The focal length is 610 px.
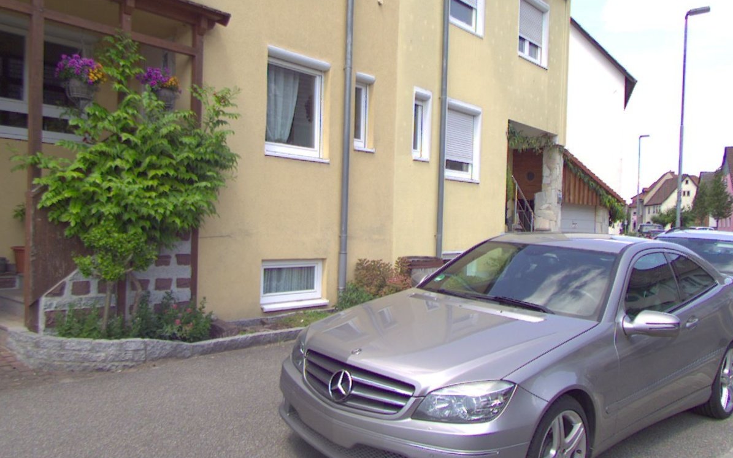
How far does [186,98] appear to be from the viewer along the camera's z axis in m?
6.88

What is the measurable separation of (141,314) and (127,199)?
113 centimetres

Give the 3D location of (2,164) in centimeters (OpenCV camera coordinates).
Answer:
(-409, -70, 663)

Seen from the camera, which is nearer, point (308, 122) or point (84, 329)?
point (84, 329)

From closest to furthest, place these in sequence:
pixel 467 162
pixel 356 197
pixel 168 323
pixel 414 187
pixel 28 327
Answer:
pixel 28 327
pixel 168 323
pixel 356 197
pixel 414 187
pixel 467 162

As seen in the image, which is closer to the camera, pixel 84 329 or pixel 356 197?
pixel 84 329

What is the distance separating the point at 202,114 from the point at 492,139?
7372mm

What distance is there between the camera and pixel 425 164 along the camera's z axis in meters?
10.5

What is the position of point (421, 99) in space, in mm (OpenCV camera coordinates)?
(943, -2152, 10552)

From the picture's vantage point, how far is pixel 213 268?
7189 millimetres

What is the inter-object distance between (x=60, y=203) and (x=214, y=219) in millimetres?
1929

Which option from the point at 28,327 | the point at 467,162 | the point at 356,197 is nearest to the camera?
the point at 28,327

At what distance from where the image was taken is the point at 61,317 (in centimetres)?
544

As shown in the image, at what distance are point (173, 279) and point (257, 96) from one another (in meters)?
2.51

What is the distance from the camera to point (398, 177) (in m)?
9.95

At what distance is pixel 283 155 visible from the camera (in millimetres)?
7984

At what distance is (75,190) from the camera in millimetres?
5493

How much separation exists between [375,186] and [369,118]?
102cm

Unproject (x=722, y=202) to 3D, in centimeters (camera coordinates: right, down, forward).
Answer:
(4202, -299, 7441)

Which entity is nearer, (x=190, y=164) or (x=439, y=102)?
(x=190, y=164)

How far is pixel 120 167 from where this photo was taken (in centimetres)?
586

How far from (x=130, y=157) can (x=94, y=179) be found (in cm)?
41

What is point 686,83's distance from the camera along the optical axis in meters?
20.0
